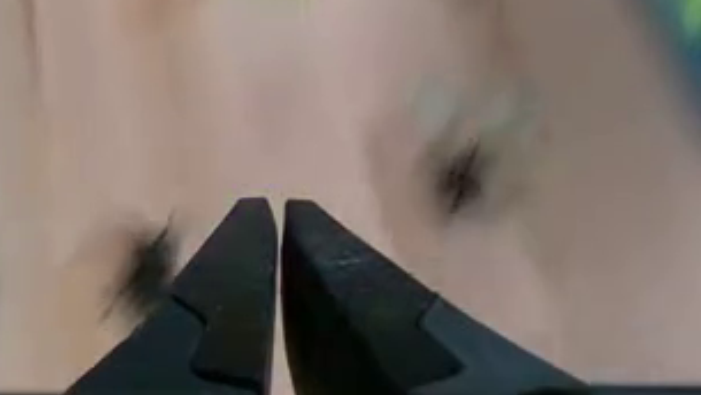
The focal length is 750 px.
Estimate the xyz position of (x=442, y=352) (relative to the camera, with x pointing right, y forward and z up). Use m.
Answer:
(0.007, 0.068, -0.013)

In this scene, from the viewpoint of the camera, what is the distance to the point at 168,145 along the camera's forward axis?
0.289 metres

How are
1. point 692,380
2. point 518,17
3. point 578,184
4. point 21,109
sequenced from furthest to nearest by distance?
point 21,109 → point 518,17 → point 578,184 → point 692,380

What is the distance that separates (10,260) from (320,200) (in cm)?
13.4

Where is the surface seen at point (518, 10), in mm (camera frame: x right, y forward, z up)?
(57, 266, 65)

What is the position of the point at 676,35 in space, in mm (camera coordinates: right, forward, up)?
(98, 244, 50)

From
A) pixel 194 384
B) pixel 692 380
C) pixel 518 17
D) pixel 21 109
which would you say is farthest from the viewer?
pixel 21 109

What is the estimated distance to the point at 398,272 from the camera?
0.281 feet

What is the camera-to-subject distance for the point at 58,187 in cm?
29.7

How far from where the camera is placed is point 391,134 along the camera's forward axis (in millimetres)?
266

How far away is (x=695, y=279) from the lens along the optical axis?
230 mm

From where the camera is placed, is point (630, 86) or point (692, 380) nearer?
point (692, 380)

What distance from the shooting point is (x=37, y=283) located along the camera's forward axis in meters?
0.287

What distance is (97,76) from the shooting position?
0.309 m

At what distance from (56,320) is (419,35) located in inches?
6.83

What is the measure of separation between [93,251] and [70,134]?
0.180ft

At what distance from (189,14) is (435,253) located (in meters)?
0.143

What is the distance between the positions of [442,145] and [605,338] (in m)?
0.075

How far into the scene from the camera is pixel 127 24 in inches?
12.31

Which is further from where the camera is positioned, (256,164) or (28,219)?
(28,219)

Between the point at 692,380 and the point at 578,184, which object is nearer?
the point at 692,380

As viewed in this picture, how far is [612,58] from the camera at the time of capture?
25.3cm

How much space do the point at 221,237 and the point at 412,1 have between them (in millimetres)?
206
